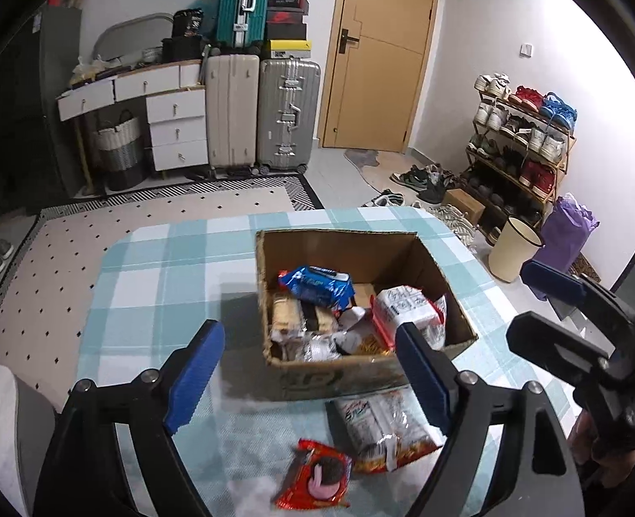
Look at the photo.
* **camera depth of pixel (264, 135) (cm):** 137.5
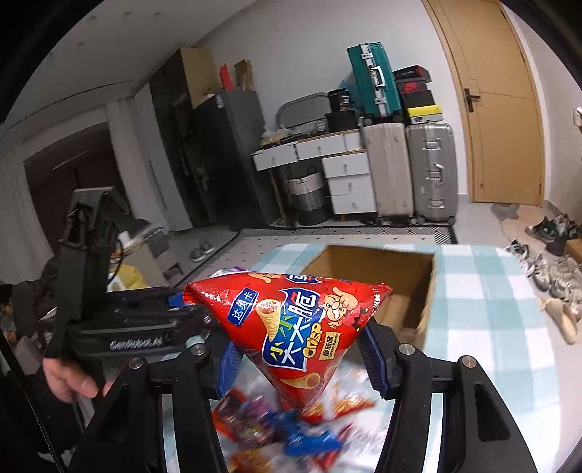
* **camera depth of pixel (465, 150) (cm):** 138.6
